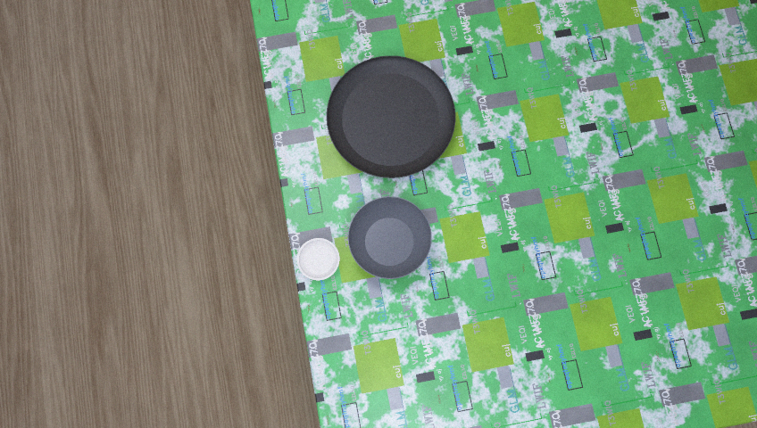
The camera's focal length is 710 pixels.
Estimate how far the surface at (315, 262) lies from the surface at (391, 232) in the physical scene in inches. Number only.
5

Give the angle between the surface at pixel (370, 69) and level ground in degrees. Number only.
26

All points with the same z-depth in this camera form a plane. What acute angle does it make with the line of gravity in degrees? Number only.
78

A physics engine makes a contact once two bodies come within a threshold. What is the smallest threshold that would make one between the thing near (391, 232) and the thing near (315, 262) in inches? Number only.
1

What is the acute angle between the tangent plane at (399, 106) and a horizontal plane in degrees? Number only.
0

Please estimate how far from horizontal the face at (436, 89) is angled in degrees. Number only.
24

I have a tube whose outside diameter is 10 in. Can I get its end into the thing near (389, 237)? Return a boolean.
false

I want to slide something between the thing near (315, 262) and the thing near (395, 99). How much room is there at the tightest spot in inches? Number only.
5

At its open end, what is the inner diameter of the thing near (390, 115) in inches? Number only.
8

